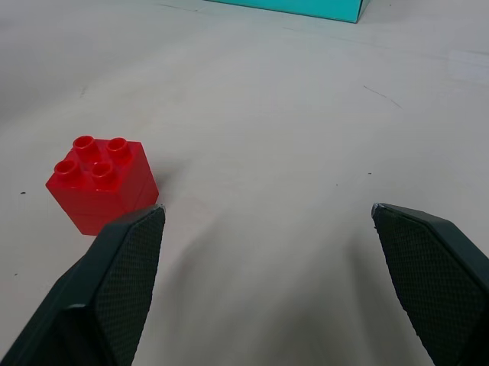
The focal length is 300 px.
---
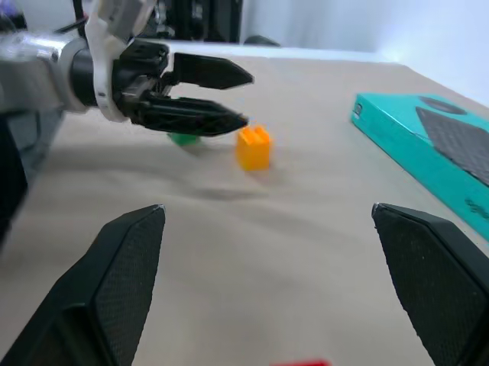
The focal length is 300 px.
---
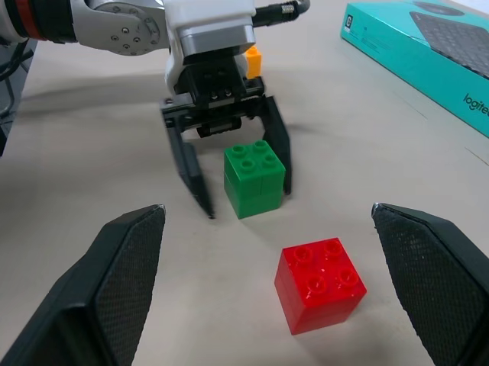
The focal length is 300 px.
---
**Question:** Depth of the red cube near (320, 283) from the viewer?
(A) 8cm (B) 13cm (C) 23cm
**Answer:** (B) 13cm

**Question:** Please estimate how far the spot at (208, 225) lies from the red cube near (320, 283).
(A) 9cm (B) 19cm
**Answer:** (A) 9cm

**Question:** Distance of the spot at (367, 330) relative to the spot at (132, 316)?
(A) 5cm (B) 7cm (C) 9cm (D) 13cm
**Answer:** (D) 13cm

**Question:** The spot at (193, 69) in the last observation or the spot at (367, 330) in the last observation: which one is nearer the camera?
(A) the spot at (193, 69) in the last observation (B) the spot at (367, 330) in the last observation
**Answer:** (B) the spot at (367, 330) in the last observation

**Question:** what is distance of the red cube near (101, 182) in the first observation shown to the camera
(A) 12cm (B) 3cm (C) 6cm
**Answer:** (A) 12cm

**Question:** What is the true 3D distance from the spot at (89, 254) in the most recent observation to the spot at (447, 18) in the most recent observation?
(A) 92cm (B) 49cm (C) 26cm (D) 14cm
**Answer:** (B) 49cm

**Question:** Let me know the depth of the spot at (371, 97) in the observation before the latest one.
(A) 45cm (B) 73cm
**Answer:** (A) 45cm

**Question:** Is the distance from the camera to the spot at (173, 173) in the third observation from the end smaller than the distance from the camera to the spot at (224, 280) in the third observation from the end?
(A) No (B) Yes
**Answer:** (A) No

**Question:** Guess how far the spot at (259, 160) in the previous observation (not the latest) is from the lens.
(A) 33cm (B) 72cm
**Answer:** (A) 33cm

